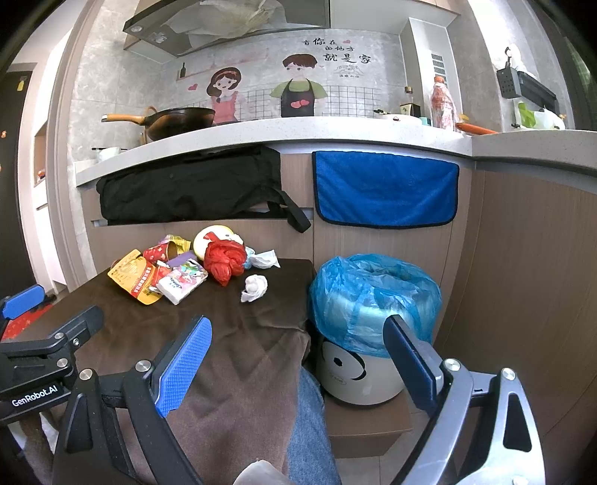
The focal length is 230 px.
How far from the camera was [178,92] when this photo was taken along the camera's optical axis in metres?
0.937

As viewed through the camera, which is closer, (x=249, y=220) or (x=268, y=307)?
(x=268, y=307)

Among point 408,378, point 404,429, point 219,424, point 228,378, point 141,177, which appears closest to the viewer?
point 408,378

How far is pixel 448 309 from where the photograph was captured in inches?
22.06

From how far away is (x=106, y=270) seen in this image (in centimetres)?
50.3

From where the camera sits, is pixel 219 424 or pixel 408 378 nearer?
pixel 408 378

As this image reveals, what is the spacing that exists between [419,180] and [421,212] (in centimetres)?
7.7

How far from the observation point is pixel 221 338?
29.9 cm

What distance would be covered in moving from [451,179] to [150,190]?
2.638 feet

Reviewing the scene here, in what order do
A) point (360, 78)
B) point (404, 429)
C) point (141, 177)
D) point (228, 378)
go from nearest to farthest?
point (228, 378) → point (404, 429) → point (141, 177) → point (360, 78)

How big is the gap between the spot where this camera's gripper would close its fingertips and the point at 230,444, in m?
0.155

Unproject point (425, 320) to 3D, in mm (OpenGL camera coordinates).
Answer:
(218, -114, -336)

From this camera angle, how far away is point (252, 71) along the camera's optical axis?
0.874 m

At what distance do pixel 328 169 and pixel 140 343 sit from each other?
1.613ft

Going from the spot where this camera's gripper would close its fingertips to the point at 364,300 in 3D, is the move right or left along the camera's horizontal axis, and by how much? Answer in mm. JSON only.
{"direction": "right", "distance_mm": 109}

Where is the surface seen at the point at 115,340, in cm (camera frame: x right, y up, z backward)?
(-28.9, -13.9, -26.0)

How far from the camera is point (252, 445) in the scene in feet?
0.499

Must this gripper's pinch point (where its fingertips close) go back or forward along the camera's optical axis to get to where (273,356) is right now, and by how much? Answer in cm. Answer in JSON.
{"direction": "forward", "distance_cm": 14.2}

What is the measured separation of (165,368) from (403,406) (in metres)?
0.559

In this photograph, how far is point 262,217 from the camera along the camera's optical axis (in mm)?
562

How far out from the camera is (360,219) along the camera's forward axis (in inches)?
19.88

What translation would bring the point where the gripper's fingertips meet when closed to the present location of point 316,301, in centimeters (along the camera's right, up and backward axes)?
(3.3, -5.1, -28.1)

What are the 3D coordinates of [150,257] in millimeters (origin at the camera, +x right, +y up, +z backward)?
(-377, -10, -502)

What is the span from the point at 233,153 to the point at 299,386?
0.507m

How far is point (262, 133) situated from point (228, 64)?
2.891ft

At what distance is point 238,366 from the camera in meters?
0.252

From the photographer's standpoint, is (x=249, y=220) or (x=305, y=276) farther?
(x=249, y=220)
